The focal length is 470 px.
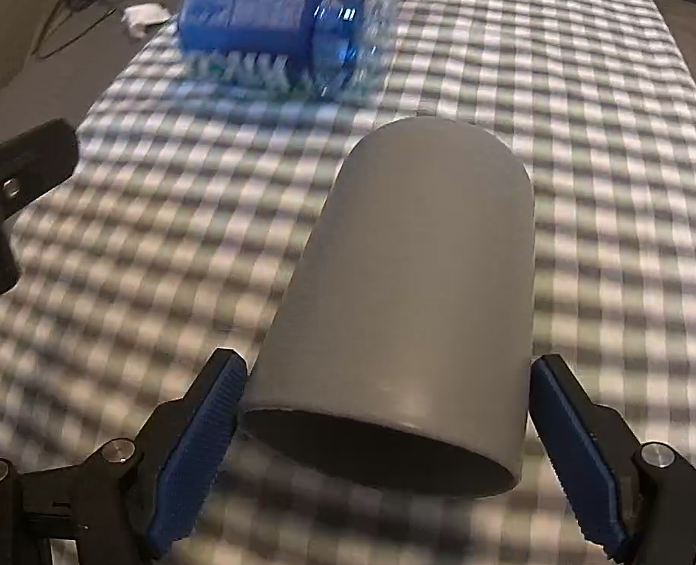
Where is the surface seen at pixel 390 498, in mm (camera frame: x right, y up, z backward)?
(13, -71, -143)

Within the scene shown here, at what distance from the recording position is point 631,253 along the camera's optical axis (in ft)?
0.57

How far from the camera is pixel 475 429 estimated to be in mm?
89

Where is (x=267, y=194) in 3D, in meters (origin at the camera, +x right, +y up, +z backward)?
(-0.037, 0.040, -0.212)

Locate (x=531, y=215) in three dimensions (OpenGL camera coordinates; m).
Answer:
(0.055, 0.019, -0.132)

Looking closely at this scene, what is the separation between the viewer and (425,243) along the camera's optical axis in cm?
10.7

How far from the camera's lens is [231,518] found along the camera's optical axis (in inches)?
5.68

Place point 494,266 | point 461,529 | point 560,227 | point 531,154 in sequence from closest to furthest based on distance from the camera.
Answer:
1. point 494,266
2. point 461,529
3. point 560,227
4. point 531,154

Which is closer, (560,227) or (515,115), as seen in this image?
(560,227)

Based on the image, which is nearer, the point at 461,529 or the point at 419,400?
the point at 419,400

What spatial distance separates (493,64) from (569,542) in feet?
0.81

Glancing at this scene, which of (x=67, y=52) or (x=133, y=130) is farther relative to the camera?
(x=67, y=52)

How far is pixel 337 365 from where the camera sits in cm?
9.3

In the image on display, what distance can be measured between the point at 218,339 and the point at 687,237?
0.21 m

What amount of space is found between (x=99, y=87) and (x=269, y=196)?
61.8cm

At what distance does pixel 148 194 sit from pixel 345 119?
4.30 inches

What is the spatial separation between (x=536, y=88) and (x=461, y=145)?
14.6cm

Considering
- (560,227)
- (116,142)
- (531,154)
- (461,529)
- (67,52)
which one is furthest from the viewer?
(67,52)

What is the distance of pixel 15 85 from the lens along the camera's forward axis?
0.70 m

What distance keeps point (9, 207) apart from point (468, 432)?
0.12 m

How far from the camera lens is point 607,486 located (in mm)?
67

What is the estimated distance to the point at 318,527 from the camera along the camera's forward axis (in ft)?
0.46

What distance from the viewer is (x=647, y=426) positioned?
0.14 meters
